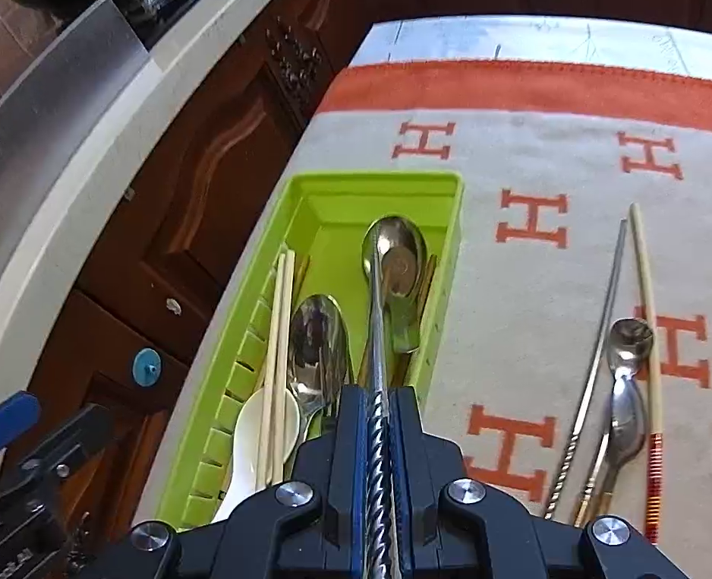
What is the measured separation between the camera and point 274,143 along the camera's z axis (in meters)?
0.583

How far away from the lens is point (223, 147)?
19.67 inches

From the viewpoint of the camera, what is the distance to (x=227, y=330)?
26.1 cm

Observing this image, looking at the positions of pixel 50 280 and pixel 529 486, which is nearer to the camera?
pixel 529 486

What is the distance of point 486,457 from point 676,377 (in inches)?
4.50

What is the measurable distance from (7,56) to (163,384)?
73.8 centimetres

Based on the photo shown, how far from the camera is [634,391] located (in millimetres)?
210

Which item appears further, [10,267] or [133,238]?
[133,238]

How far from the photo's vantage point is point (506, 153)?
322mm

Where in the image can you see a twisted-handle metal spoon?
(379,343)

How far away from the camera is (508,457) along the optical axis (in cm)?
21.9

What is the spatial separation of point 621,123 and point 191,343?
0.459 metres

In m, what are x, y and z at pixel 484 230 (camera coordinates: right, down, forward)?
(0.083, -0.038, 0.294)

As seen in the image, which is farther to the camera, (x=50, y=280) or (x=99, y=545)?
(x=99, y=545)

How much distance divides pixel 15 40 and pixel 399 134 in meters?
0.824

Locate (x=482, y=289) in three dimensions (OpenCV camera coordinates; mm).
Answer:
(76, 0, 274)

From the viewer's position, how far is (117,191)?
346 millimetres

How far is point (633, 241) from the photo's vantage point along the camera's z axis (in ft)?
0.835

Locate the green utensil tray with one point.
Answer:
(433, 314)
